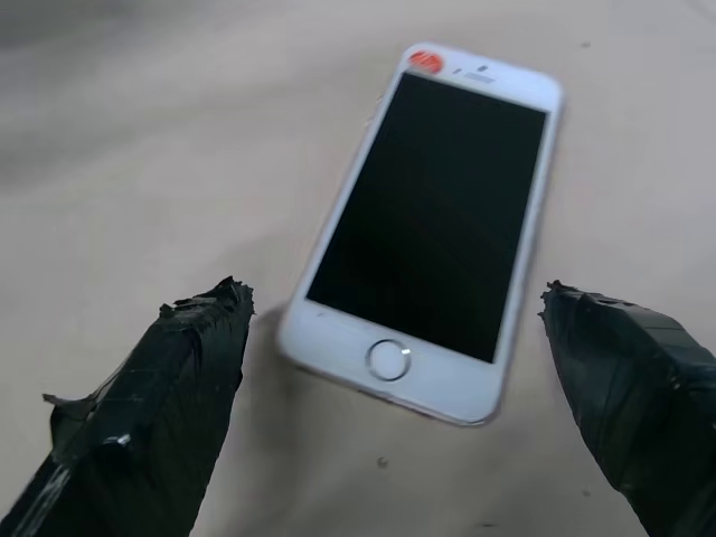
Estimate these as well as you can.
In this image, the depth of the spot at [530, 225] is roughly 12 centimetres.
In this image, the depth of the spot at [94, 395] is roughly 6 centimetres.
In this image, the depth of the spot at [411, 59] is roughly 14 centimetres.
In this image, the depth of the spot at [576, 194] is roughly 13 centimetres.
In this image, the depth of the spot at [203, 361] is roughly 7 centimetres.
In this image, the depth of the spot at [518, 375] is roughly 11 centimetres.
